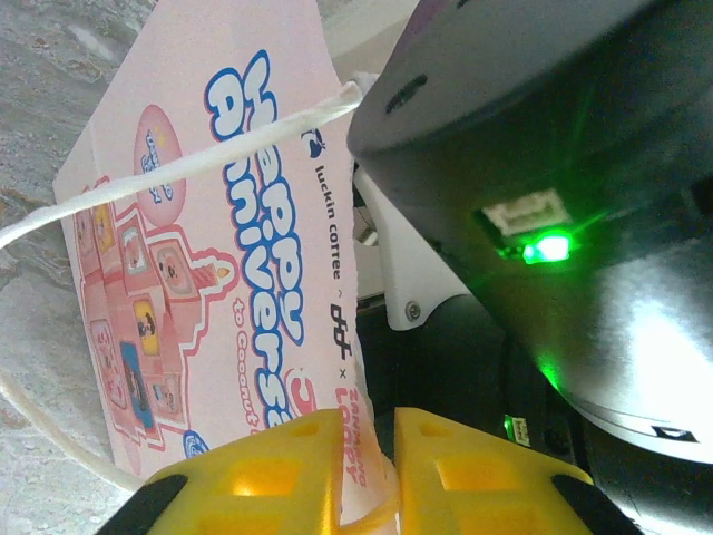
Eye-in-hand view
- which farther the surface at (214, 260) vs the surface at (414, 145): The surface at (214, 260).
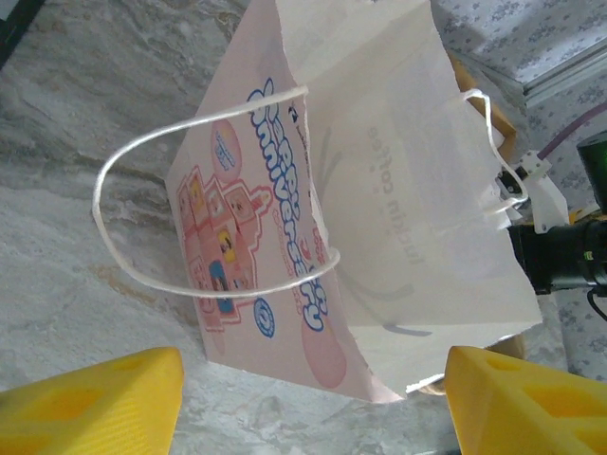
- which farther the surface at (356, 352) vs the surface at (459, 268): The surface at (459, 268).
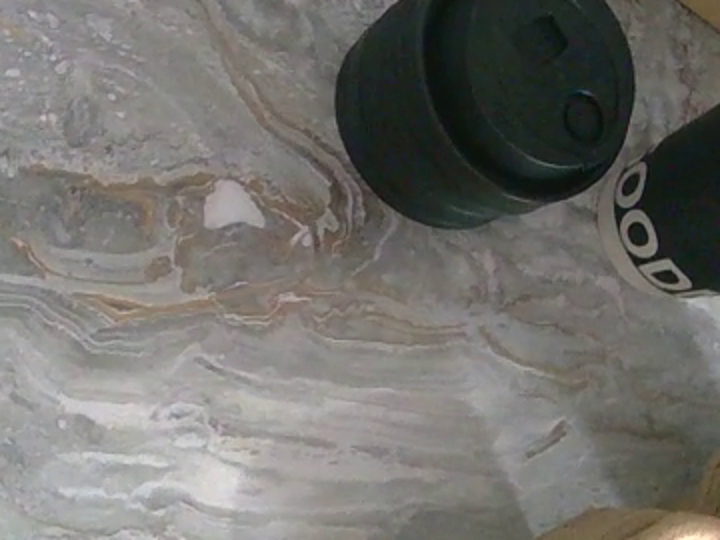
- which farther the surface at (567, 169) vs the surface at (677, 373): The surface at (677, 373).
